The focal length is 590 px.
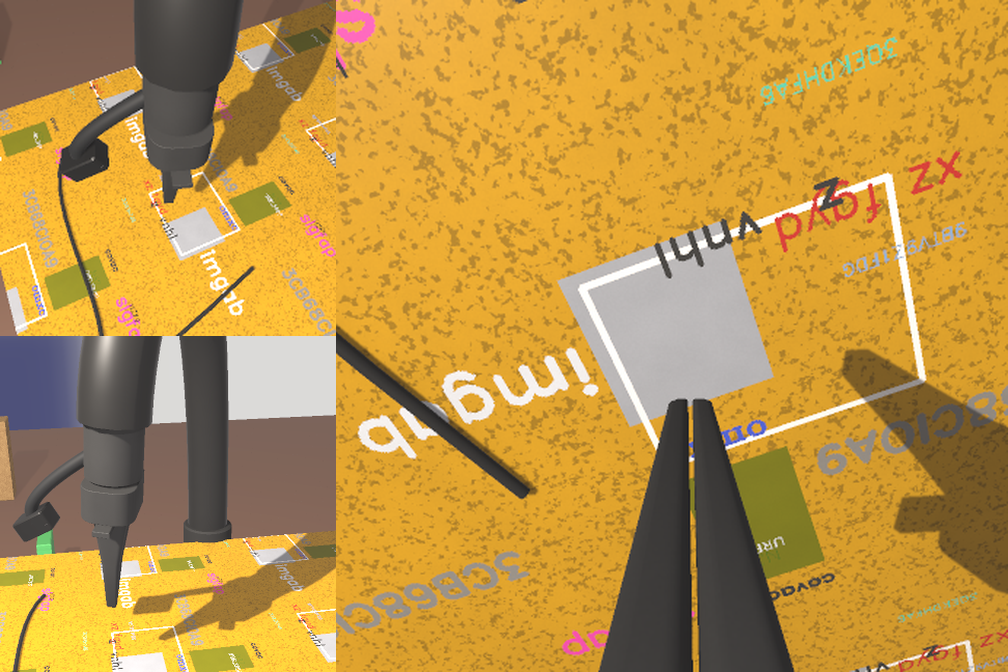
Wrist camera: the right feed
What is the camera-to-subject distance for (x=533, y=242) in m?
0.184

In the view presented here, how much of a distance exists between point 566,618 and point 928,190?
0.232 metres

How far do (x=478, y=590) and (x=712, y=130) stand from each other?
8.27 inches

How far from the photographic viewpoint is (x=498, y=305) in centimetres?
19.3

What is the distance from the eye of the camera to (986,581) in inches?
11.14

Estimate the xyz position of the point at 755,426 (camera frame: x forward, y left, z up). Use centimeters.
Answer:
(22.6, -3.2, -3.5)

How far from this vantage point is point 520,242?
0.184 m

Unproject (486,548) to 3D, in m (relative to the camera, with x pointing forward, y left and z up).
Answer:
(0.245, 0.076, -0.087)

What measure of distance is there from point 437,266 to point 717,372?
99mm

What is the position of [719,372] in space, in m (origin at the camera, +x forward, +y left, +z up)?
(0.213, -0.017, -0.013)

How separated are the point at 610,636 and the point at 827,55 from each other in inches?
6.18

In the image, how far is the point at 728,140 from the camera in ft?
0.571

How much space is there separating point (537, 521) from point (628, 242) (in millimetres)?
123

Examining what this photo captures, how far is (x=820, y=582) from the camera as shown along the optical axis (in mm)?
273

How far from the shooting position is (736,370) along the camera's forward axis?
213 mm

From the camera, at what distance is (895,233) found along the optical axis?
19.3cm

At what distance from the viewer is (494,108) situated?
165mm
